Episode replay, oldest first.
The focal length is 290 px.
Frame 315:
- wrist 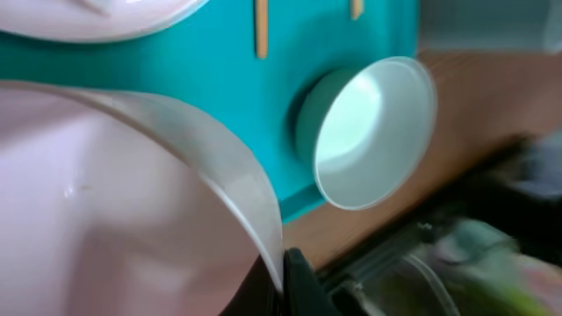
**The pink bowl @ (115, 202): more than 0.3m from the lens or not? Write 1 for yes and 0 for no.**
0

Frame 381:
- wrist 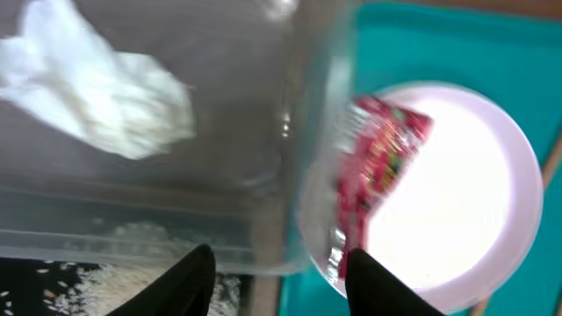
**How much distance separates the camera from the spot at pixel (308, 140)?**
Approximately 0.223m

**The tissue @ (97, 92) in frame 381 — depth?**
Approximately 0.182m

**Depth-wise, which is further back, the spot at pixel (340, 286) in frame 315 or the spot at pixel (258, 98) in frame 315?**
The spot at pixel (340, 286) in frame 315

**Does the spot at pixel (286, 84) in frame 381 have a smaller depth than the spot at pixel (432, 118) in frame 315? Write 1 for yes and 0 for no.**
1

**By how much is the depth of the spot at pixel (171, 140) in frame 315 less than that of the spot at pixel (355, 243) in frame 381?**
0.147m

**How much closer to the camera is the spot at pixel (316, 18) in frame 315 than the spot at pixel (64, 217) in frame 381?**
0.034m

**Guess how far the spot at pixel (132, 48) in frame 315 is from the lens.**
Approximately 0.157m

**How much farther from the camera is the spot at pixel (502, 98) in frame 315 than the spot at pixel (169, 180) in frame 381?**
0.140m

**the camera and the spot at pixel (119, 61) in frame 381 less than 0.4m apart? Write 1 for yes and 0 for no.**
1

